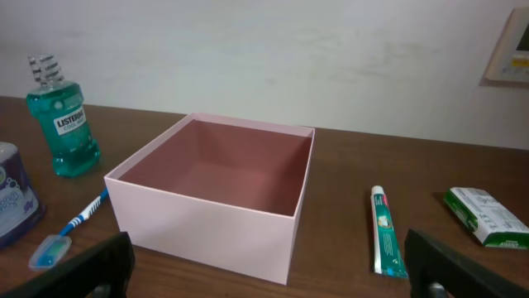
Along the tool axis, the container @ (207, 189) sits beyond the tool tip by 27 centimeters.
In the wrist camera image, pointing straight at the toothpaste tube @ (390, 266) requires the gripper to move down.
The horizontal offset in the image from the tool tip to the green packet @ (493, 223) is 28 centimeters to the right.
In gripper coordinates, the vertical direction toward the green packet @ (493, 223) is down.
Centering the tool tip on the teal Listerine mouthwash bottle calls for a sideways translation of 29 centimeters to the left.
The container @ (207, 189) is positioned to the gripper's left.
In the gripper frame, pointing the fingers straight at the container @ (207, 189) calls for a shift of 8 centimeters to the left and 15 centimeters down.
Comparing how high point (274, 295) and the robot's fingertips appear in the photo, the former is lower.
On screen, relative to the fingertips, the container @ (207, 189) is higher.
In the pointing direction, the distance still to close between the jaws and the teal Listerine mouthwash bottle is 28 centimeters.
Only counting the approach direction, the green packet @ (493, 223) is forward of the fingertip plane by 19 centimeters.
